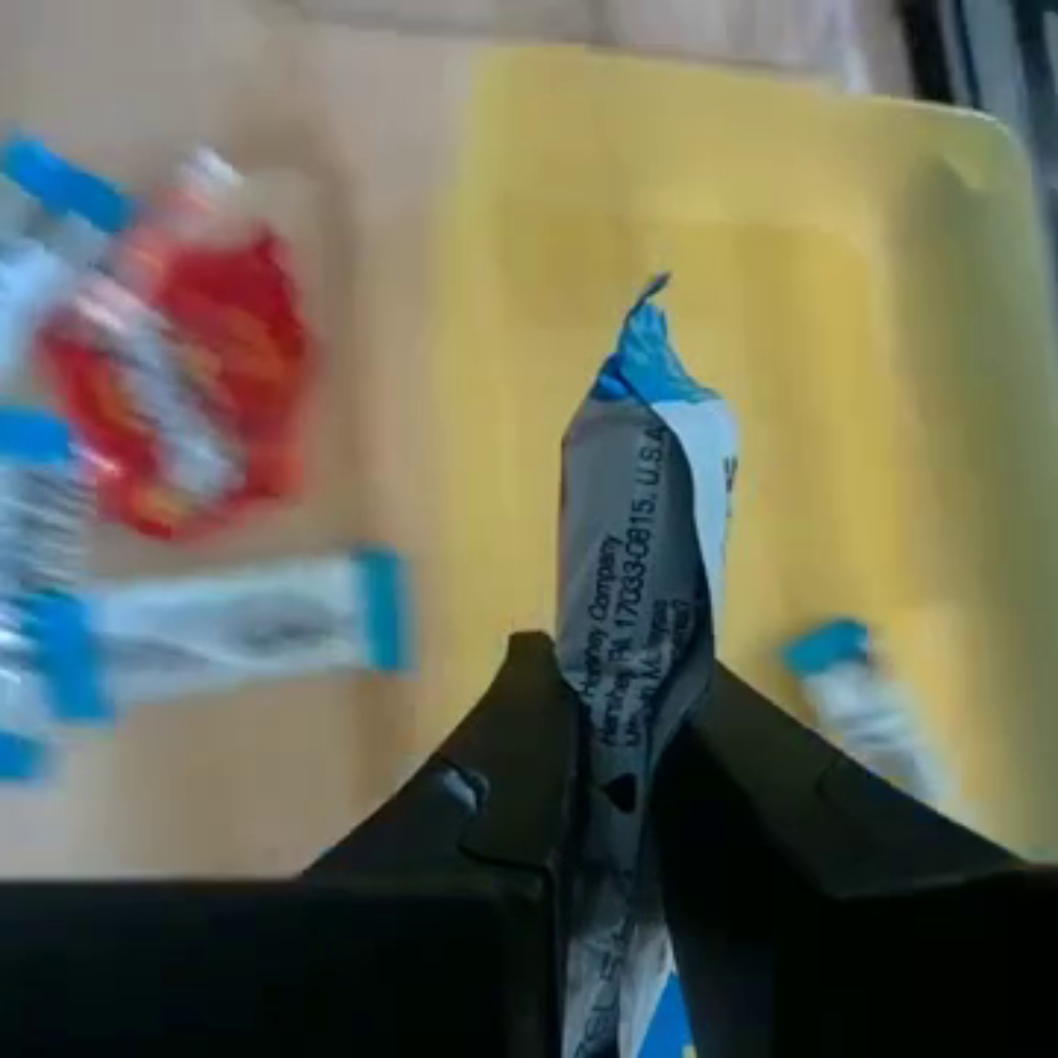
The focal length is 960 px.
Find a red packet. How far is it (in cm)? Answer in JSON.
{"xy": [174, 342], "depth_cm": 26.1}
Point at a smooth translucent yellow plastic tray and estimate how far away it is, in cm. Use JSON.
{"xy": [827, 207], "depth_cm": 34.0}
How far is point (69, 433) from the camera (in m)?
0.25
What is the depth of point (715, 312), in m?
0.33
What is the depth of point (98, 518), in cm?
25.2
